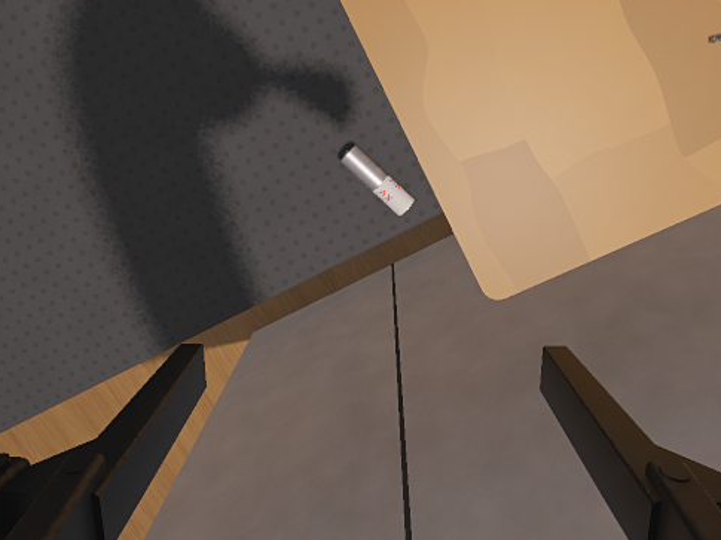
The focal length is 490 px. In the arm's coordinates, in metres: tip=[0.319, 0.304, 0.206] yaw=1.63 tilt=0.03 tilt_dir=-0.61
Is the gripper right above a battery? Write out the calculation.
Battery: pixel (376, 180)
Where the gripper would land: (378, 187)
Error right in the image ≈ -0.002 m
Error up in the image ≈ 0.005 m
Image right, in the arm's axes = (cos(yaw), sin(yaw)) = (cos(1.63), sin(1.63)) = (-0.059, 0.998)
Image up, in the arm's axes = (-sin(yaw), cos(yaw)) = (-0.998, -0.059)
Move = error right × image right + error up × image up = -0.002 × (-0.059, 0.998) + 0.005 × (-0.998, -0.059) = (-0.005, -0.002) m
Goal = tip + move = (0.319, 0.304) + (-0.005, -0.002) = (0.314, 0.302) m
Distance to move = √((-0.005)² + (-0.002)²) = 0.005 m
Lined up (within 0.02 m)? 0.005 < 0.02, so yes
